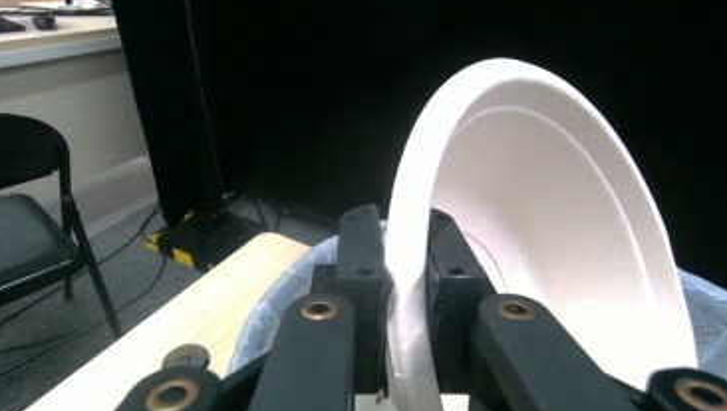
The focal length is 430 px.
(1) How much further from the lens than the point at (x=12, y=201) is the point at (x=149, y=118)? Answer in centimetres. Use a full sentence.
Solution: From the camera, the point at (x=149, y=118) is more distant than the point at (x=12, y=201) by 27.3 centimetres.
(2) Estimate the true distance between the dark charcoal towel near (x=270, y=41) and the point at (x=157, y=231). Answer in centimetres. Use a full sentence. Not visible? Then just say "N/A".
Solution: N/A
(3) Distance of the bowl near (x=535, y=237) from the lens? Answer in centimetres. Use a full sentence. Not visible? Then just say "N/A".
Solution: Along the camera's viewing axis, the bowl near (x=535, y=237) is 20.1 centimetres out.
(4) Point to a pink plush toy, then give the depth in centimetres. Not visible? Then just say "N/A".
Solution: N/A
